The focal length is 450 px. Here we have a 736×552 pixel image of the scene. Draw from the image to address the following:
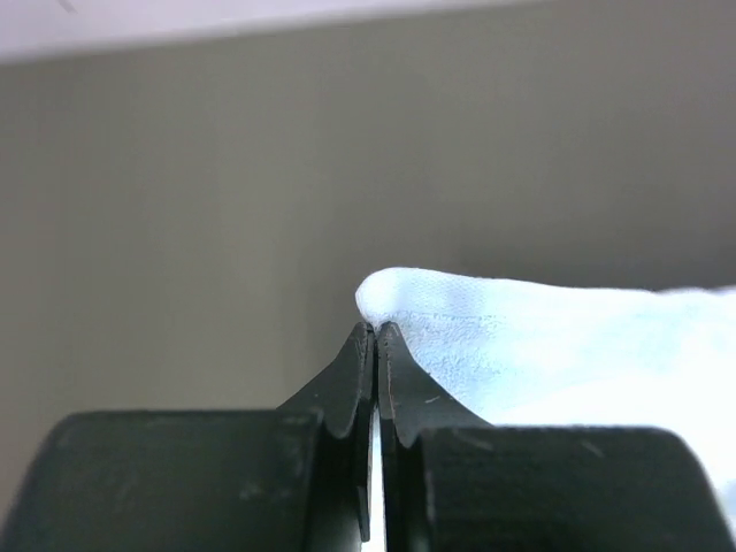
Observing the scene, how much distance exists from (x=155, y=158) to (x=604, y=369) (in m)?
0.301

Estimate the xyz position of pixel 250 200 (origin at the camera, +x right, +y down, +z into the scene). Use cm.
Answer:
(-8.1, -4.9, 29.2)

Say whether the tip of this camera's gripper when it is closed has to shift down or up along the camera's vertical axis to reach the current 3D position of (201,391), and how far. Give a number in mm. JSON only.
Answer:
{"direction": "down", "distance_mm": 50}

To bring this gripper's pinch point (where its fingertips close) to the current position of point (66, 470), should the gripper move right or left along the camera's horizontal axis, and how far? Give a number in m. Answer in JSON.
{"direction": "left", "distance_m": 0.023}

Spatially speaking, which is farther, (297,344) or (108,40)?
(108,40)

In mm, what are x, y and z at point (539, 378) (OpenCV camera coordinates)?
(80, 49, 216)

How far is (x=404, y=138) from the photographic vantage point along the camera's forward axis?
0.299 meters

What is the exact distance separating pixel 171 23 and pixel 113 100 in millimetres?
67

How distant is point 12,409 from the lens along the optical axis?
10.55 inches

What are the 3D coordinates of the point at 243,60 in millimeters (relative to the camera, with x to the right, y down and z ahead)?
(-92, -152, 314)

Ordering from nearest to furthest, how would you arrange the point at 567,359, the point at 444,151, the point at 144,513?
the point at 144,513, the point at 567,359, the point at 444,151

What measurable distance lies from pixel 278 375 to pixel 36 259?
0.581 feet

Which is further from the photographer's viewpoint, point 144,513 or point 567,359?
point 567,359

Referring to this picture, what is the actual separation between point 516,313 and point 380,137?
16.0cm

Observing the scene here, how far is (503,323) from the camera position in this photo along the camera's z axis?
0.197m

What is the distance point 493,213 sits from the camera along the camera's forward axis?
288 mm

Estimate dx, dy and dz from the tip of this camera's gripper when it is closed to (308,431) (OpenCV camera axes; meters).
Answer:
(-0.006, -0.007, -0.113)

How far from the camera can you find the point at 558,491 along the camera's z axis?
3.0 cm

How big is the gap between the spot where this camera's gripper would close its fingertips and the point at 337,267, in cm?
13.7

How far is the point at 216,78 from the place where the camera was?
31.1 cm

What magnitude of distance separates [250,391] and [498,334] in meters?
0.153

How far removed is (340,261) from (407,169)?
0.075 m

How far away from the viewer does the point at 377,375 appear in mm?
101

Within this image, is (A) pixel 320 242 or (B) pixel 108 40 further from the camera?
(B) pixel 108 40

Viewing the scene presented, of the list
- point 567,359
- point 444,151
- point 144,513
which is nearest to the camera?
point 144,513

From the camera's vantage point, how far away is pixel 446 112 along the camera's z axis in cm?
30.3

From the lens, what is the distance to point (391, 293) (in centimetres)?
15.4
